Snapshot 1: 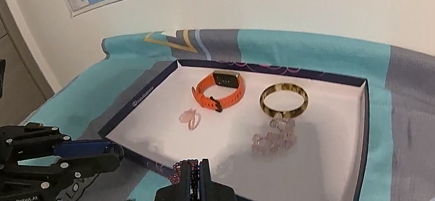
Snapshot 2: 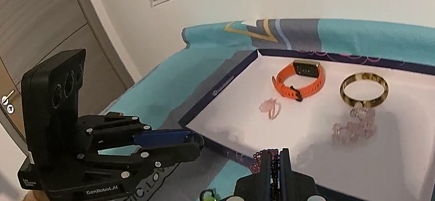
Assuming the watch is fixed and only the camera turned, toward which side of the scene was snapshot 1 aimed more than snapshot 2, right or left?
right

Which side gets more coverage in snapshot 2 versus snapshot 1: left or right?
left

